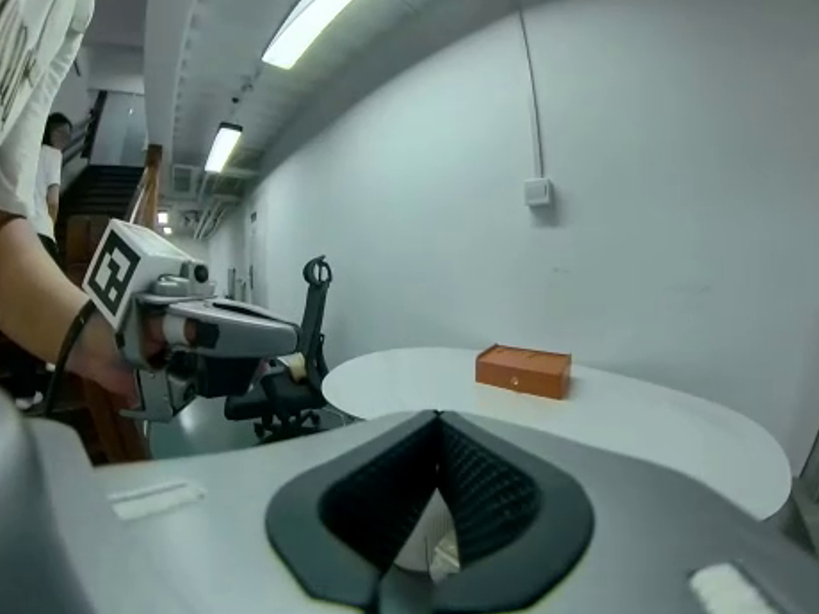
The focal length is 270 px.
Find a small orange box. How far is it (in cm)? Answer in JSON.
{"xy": [533, 372], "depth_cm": 65.3}
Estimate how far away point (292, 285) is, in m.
2.34
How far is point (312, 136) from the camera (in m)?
1.99
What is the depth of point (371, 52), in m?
1.45
